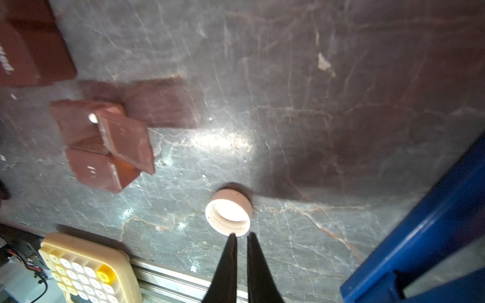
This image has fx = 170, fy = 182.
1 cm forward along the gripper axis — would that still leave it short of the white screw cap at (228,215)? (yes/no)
Yes.
